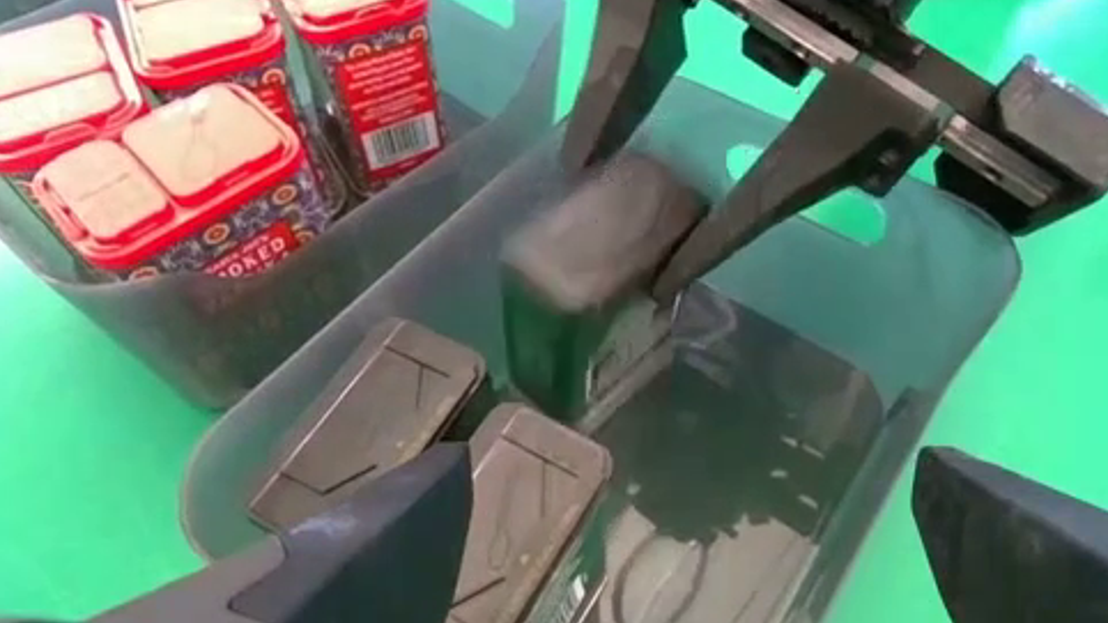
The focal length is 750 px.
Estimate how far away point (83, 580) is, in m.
0.23
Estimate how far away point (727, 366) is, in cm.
26.8
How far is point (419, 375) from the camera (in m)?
0.18
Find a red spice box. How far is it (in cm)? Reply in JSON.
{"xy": [180, 196], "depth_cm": 20.3}
